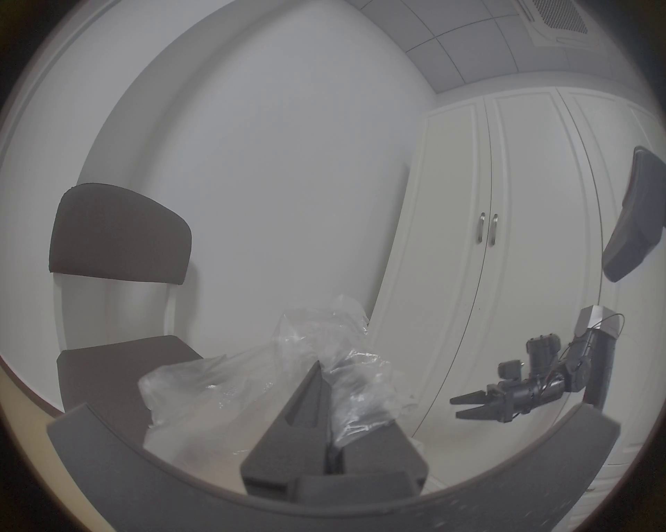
Out of pixel 435,295 and pixel 356,257, which is closer in?
Pixel 435,295.

What distance separates pixel 395,321 from the camera in inches? Roughly is fine. Don't use digits.
Twenty-seven inches.

Distance between pixel 171,278 and pixel 403,250 please
I need it in inches. Roughly is fine. Don't use digits.
Thirty-three inches.

What depth does the camera see pixel 412,114 at in inches? Roughly is fine. Don't use digits.
Forty-four inches.

Tell me the distance from the viewpoint to pixel 335,291. I need it in inches. Roughly is fine. Don't use digits.
Thirty-seven inches.

I'd like the distance from the camera to pixel 171,278. I need it in inches. Roughly is fine. Don't use digits.
Sixteen inches.

Depth reading at pixel 403,250 in inches? Roughly is fine. Don't use digits.
Twenty-nine inches.

Between pixel 335,291 and pixel 412,114, how far is it in inches? Roughly is fine. Don't use digits.
Sixty inches.

